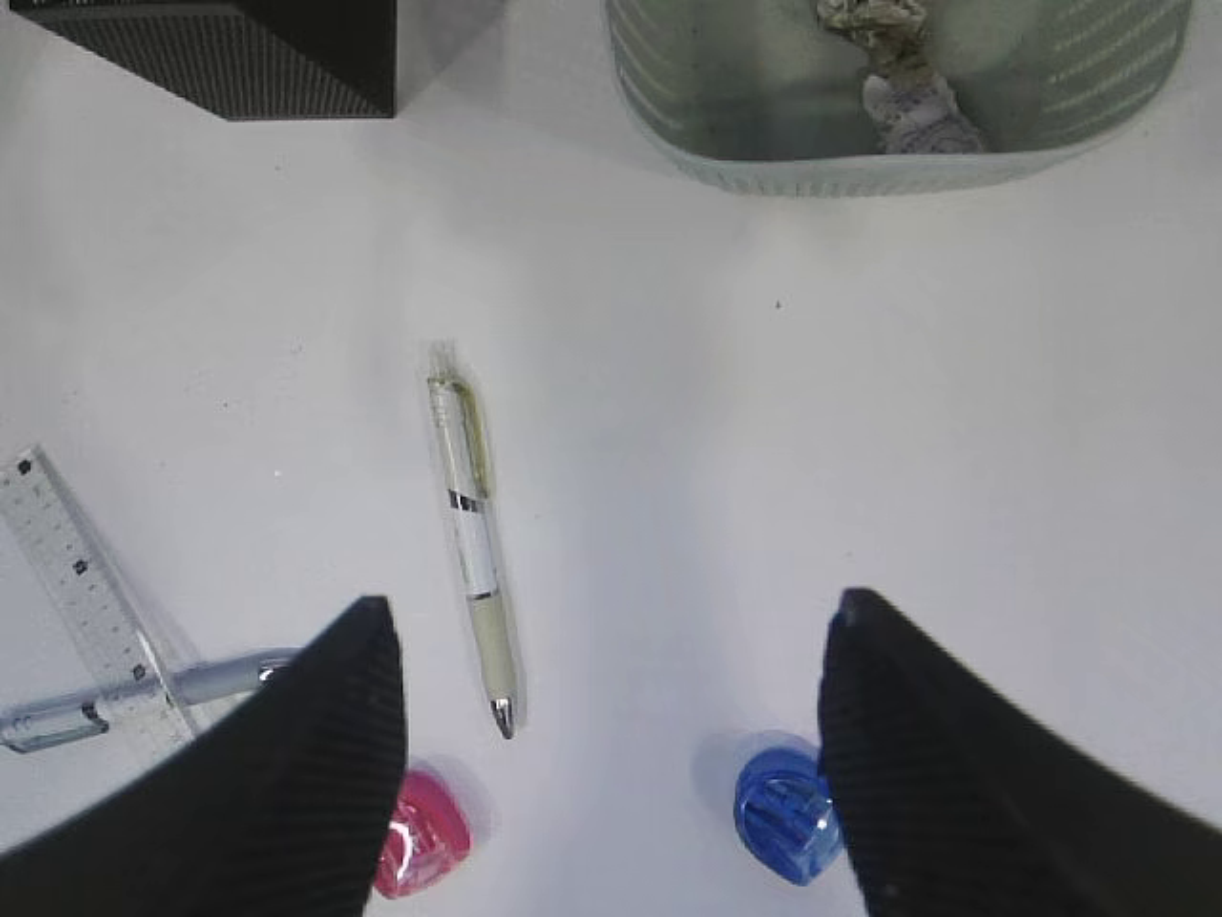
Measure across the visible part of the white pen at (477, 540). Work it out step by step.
Physical size ≈ 14.9 cm
Edges: (444, 349), (512, 737)
Size in the image = sqrt((512 - 444)^2 + (737 - 349)^2) = 394 px
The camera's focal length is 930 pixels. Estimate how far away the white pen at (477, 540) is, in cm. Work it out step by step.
Distance from the camera = focal length * physical size / size in the image = 930 * 14.9 / 394 = 35.2 cm
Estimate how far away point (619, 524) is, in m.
0.350
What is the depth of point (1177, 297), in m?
0.315
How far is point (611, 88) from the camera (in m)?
0.347
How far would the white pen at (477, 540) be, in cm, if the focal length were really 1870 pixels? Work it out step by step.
Distance from the camera = focal length * physical size / size in the image = 1870 * 14.9 / 394 = 70.7 cm
